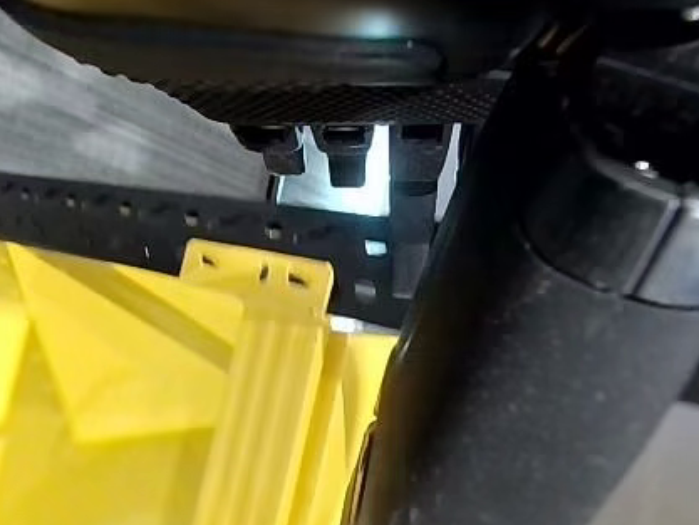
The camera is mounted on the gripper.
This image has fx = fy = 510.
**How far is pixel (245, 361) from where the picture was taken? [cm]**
25.4

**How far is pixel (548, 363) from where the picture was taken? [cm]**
6.6

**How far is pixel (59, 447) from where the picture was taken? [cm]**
55.2

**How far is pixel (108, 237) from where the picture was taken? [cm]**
32.9

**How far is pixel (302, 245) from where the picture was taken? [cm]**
25.6

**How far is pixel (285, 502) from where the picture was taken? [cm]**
23.6

